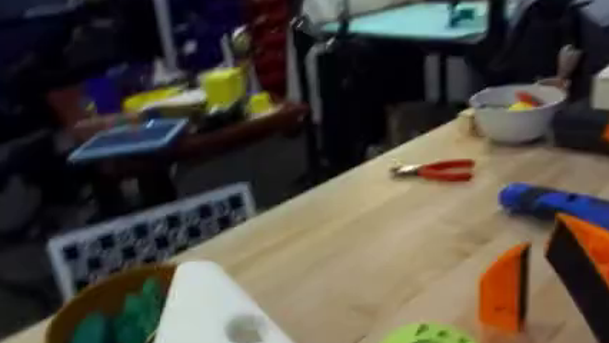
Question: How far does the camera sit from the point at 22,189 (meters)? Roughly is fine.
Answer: The point at 22,189 lies at roughly 2.5 metres from the camera.

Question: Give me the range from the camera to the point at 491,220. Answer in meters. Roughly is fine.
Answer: Looking through the camera, the point at 491,220 is about 0.7 metres away.

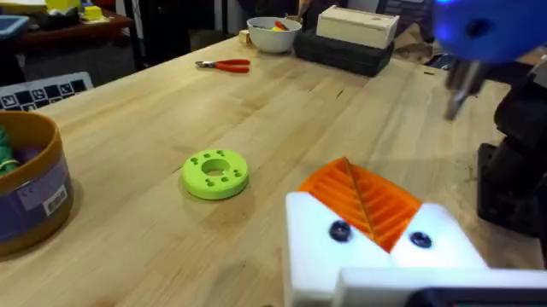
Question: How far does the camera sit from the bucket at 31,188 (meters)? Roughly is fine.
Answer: The bucket at 31,188 lies at roughly 0.3 metres from the camera.

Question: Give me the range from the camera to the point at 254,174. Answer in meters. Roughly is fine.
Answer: Looking through the camera, the point at 254,174 is about 0.4 metres away.

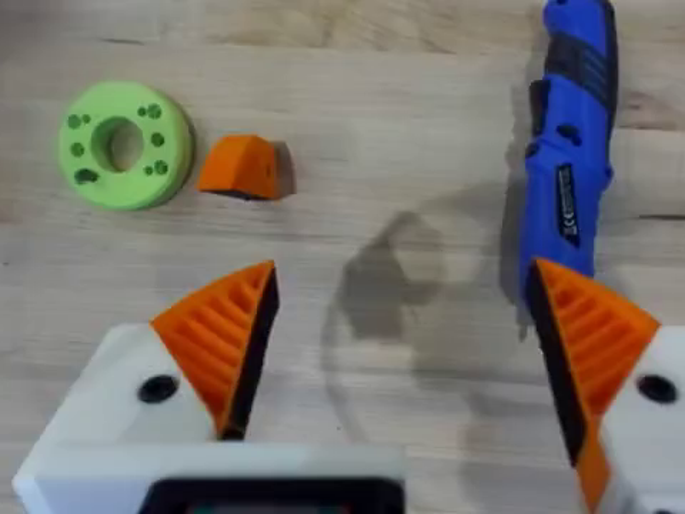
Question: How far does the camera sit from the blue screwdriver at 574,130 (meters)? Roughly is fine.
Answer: The blue screwdriver at 574,130 lies at roughly 0.3 metres from the camera.

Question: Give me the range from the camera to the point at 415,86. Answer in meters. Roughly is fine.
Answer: Looking through the camera, the point at 415,86 is about 0.4 metres away.

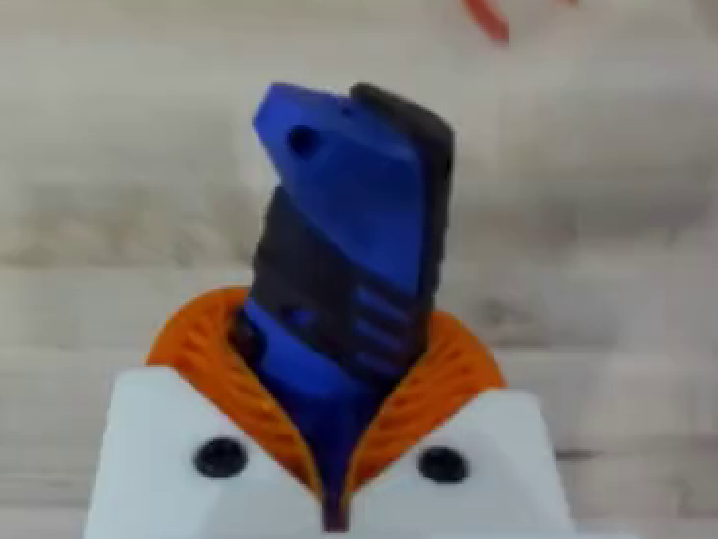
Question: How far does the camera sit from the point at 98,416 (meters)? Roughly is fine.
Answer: The point at 98,416 lies at roughly 0.4 metres from the camera.

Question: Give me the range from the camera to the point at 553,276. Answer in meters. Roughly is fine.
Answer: Looking through the camera, the point at 553,276 is about 0.4 metres away.

